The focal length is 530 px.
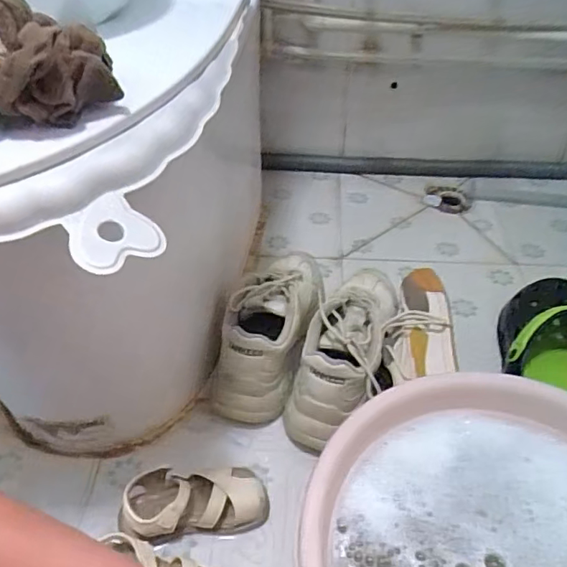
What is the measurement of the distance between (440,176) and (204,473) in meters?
0.783

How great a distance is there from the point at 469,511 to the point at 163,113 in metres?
0.435

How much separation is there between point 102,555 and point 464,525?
33.4 centimetres

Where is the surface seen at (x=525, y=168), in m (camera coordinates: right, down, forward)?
(0.494, -0.236, 1.085)

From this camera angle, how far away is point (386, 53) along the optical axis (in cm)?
93.9

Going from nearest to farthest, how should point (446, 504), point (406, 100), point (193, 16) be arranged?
point (446, 504)
point (193, 16)
point (406, 100)

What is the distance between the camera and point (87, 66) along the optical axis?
34.4cm

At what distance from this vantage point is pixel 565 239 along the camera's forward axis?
940mm

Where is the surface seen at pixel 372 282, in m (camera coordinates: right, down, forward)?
(0.128, -0.002, 0.759)

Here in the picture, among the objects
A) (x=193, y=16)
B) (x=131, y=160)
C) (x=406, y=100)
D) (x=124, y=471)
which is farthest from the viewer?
(x=406, y=100)

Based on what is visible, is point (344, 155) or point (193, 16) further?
point (344, 155)

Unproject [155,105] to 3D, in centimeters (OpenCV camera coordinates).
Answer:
(-9.5, -13.2, 39.3)

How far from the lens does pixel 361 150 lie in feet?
3.623

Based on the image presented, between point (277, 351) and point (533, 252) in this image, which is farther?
point (533, 252)

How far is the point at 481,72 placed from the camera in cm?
95.7

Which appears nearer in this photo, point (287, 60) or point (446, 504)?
point (446, 504)

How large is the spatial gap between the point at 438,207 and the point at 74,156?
2.691ft

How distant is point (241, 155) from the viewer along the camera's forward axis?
3.640 feet

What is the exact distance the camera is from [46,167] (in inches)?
13.41

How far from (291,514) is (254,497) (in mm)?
58

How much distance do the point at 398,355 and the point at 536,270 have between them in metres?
0.383

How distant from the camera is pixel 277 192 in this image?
1.060 m

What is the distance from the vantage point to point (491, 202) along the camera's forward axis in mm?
1031
